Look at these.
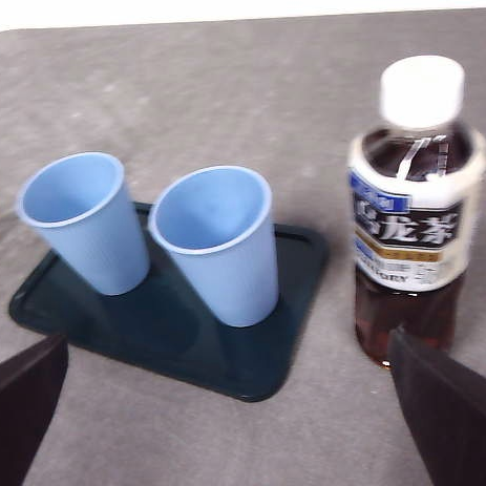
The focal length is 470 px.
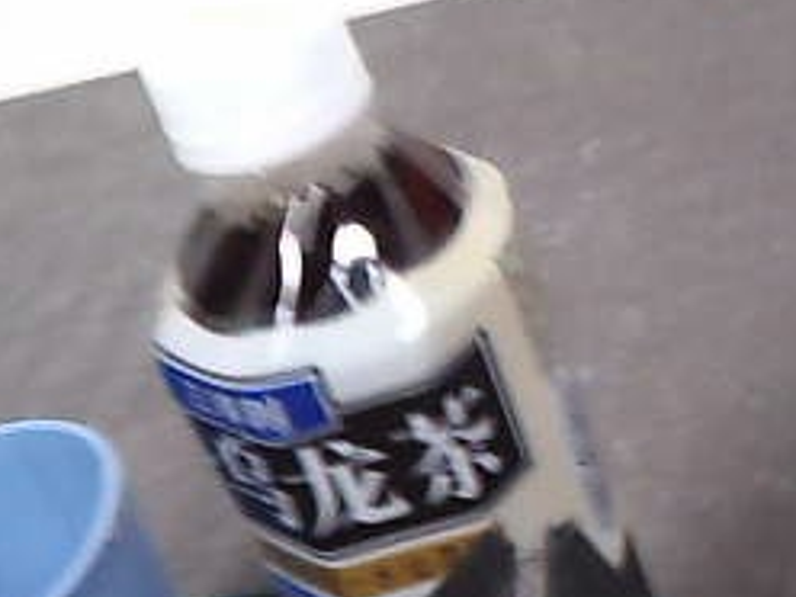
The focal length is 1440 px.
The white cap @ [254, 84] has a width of 3.1 cm.
